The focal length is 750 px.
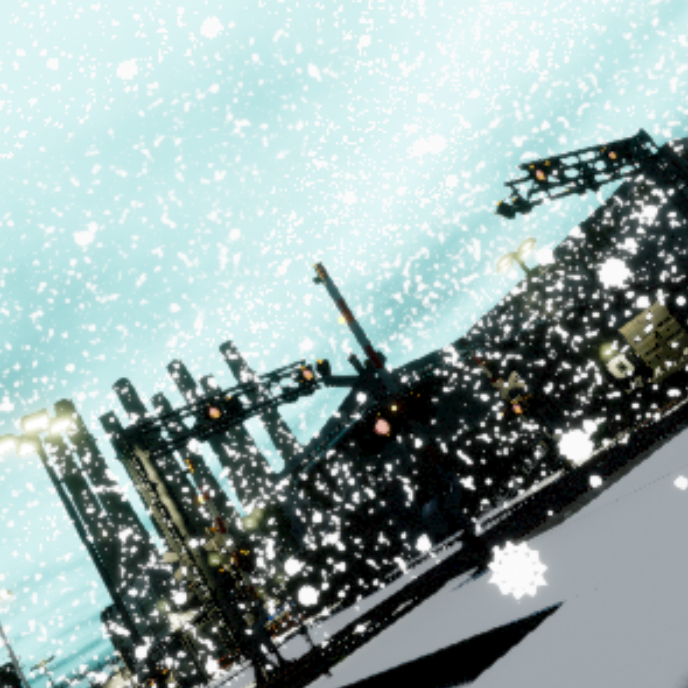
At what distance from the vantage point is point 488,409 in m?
52.0

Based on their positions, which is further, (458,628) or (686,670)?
(458,628)

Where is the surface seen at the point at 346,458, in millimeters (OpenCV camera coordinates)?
(24, 8283, 52533)

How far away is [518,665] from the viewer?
5969mm

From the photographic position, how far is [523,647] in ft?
21.2

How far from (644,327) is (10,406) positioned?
3241cm

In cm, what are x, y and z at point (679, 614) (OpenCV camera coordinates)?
(210, 173, 481)

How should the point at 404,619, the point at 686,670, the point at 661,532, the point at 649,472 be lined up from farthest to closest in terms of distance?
1. the point at 649,472
2. the point at 404,619
3. the point at 661,532
4. the point at 686,670

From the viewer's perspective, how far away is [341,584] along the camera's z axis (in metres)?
44.2

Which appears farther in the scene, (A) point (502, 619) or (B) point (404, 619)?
(B) point (404, 619)

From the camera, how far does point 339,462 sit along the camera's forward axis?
5332 centimetres

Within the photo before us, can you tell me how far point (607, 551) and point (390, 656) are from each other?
3.99m

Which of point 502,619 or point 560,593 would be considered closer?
point 560,593

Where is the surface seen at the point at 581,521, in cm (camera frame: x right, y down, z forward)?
(398, 306, 1285)

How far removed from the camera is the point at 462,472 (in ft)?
157

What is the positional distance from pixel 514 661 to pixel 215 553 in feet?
60.7

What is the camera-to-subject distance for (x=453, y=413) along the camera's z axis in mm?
50276

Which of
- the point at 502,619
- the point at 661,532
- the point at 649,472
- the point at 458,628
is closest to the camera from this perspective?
the point at 661,532

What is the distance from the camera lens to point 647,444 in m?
21.9

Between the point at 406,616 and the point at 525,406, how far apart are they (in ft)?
69.1

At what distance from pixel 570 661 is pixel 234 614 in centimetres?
1820

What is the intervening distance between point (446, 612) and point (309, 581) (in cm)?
3693

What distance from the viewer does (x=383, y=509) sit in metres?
51.5
